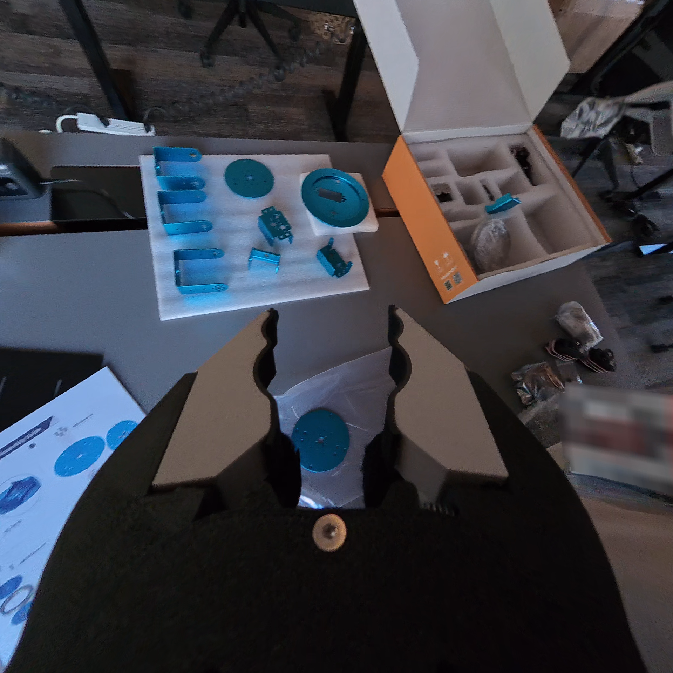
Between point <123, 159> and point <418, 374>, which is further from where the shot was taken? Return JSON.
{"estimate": "point <123, 159>"}
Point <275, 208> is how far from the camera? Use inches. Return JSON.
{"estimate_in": 18.6}
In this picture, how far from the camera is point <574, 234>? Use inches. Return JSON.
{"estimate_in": 21.8}
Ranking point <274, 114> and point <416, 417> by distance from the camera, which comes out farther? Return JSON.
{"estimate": "point <274, 114>"}
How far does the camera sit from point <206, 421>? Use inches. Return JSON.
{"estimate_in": 2.9}
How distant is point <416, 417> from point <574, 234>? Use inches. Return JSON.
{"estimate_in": 27.2}
